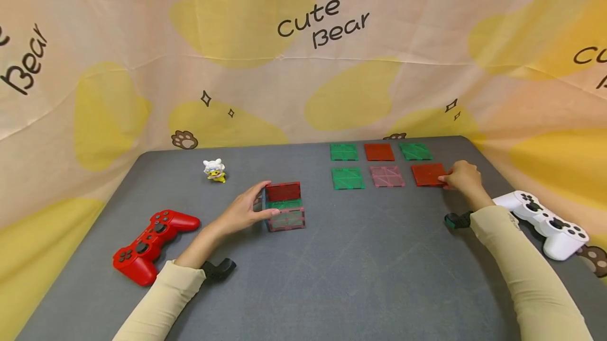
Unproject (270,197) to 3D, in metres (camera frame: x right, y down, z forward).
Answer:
(-0.084, 0.071, 0.523)

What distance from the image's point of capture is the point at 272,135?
26.75 inches

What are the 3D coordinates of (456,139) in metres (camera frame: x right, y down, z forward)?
(0.462, -0.105, 0.694)

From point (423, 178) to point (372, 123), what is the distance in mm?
218

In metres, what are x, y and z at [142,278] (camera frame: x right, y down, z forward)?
(-0.298, 0.220, 0.407)

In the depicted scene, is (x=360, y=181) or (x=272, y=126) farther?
(x=272, y=126)

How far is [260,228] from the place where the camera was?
0.492 metres

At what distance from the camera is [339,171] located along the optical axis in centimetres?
61.2

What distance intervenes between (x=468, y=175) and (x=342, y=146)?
1.089 feet

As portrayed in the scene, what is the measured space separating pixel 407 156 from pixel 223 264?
1.813ft

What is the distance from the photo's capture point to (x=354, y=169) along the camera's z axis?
61.3 centimetres

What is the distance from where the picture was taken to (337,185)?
1.878 feet

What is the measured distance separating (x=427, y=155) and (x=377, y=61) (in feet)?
1.053

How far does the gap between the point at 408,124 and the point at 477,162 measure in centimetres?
21.8

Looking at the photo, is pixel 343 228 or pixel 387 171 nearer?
pixel 343 228

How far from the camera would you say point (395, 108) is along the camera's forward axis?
0.611 metres

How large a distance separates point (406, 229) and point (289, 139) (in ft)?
1.380

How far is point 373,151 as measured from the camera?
0.662 meters

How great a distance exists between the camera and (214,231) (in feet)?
1.283

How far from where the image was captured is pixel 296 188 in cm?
50.4

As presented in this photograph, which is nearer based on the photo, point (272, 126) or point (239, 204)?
point (239, 204)

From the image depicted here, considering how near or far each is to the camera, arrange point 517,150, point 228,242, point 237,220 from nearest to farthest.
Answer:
1. point 237,220
2. point 228,242
3. point 517,150

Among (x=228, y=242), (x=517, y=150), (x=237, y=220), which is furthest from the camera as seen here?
(x=517, y=150)
